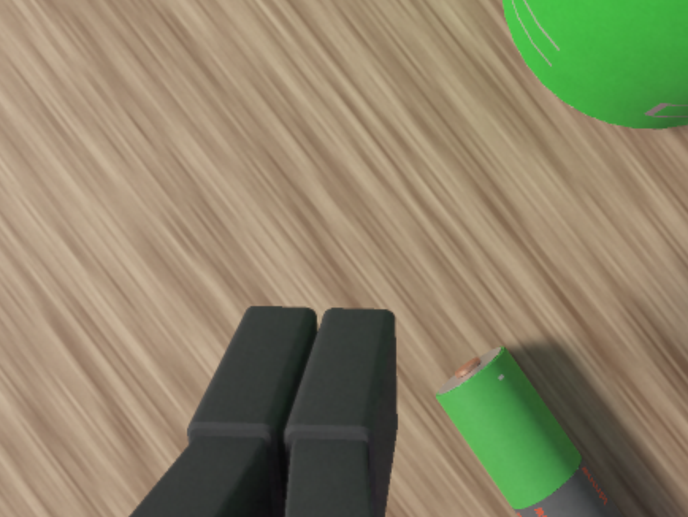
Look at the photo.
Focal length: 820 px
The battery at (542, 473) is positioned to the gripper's right.
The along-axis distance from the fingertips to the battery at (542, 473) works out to 3 cm.
